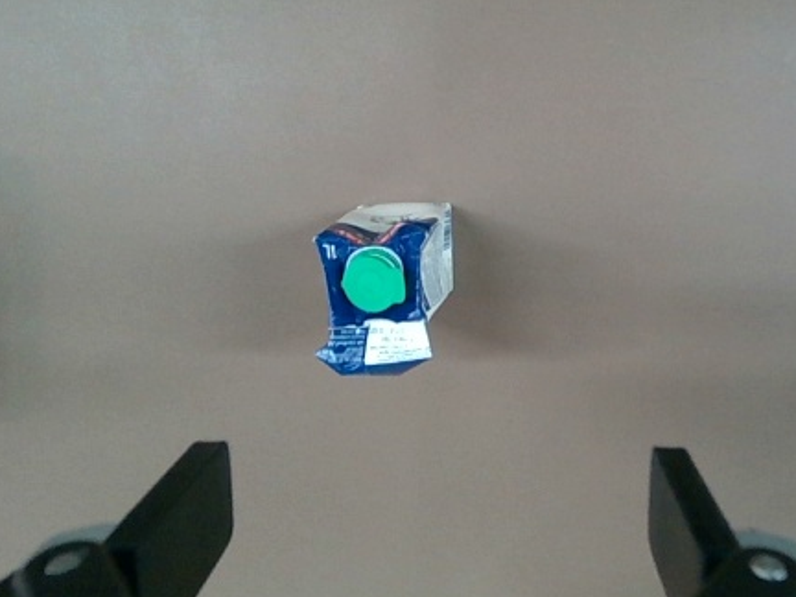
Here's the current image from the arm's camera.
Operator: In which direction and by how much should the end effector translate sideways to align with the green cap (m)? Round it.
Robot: 0.05 m to the left.
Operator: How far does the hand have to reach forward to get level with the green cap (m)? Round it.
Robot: Roughly 0.21 m.
